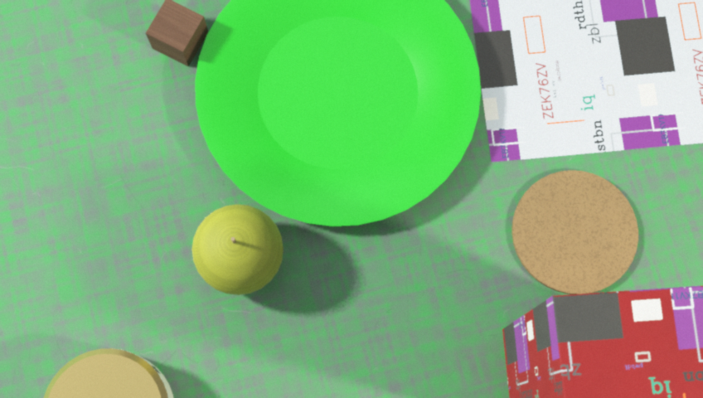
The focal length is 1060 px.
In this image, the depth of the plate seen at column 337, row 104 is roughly 78.4 centimeters.
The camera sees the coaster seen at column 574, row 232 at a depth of 76.5 centimeters.
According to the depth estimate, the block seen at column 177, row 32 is 76.5 centimeters from the camera.
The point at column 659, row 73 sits 79.8 centimeters from the camera.
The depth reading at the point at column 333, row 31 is 79.6 centimeters.
